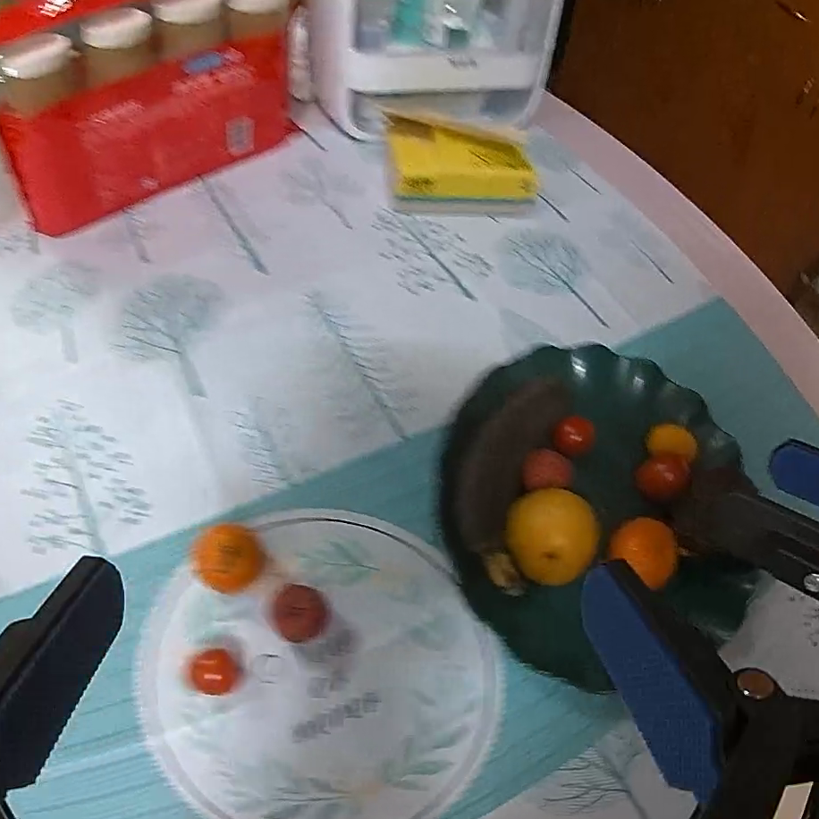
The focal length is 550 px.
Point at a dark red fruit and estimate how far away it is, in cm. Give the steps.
Pixel: (299, 610)
Edge pixels: (275, 595), (323, 632)
Size in the image = √((323 − 275)² + (632 − 595)²) = 61 px
True size ≈ 3.2 cm
Distance from the camera = focal length × true size / size in the image = 550 × 3.2 / 61 = 28.9 cm
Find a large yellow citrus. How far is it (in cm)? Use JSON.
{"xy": [551, 535], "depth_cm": 27.3}
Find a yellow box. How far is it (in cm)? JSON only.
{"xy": [462, 164], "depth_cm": 44.7}
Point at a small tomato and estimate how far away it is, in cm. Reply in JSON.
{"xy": [213, 671], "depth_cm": 25.5}
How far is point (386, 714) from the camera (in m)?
0.266
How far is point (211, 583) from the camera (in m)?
0.279
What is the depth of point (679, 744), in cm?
6.5
